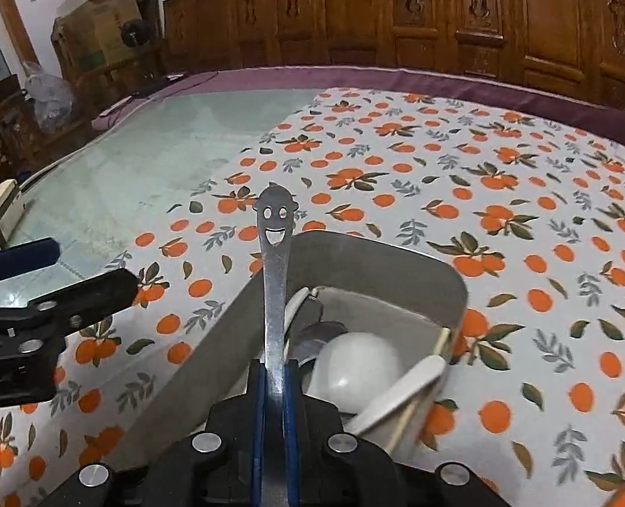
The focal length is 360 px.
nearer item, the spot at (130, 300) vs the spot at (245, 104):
the spot at (130, 300)
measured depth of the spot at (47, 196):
54.9 centimetres
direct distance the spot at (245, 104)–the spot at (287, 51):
84.5 centimetres
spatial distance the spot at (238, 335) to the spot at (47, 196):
58.9 centimetres
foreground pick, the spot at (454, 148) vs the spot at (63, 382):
the spot at (63, 382)
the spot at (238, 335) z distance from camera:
21.4 centimetres
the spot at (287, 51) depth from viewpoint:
131.2 centimetres
